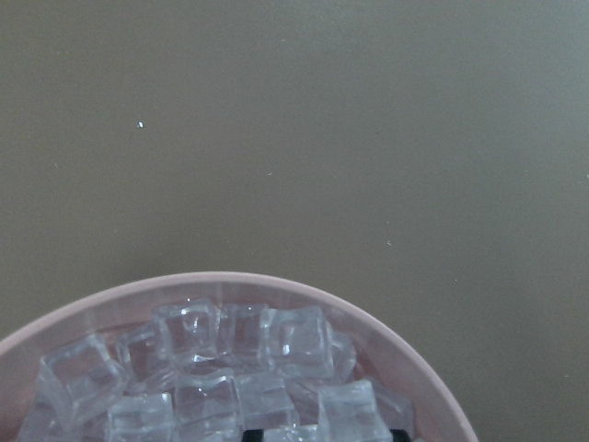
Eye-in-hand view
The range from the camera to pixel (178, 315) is 0.169 m.
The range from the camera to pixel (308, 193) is 0.253 m.
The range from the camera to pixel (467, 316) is 0.262 m.
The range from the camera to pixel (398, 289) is 0.255 m.
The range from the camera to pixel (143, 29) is 0.248 m.
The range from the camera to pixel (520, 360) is 0.265 m.
